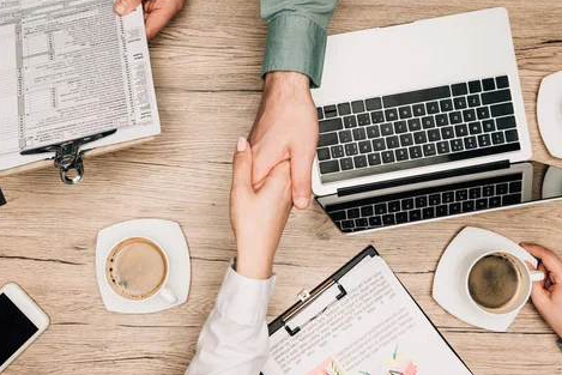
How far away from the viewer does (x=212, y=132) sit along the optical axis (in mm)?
1031

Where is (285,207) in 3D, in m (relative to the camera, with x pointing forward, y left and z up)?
(0.90, -0.01, -0.04)

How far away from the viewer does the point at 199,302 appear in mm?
1003

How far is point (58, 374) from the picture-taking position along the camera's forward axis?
0.99 meters

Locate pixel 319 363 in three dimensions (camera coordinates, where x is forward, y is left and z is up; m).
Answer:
(0.99, -0.07, -0.35)

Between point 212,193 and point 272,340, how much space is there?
12.4 inches

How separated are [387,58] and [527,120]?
1.00 ft

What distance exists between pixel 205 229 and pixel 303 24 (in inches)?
16.9

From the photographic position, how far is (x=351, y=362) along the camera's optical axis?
99 centimetres

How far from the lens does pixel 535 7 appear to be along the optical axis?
1059 mm

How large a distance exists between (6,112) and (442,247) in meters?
0.88

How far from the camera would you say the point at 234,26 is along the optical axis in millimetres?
1050

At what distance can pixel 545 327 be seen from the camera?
3.37 ft

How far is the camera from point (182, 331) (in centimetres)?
100

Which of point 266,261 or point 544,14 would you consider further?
point 544,14

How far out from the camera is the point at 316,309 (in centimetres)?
100

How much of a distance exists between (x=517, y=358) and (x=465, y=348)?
10 centimetres

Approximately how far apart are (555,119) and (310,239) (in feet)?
1.73

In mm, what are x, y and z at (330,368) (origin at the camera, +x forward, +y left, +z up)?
(993, -96, -355)
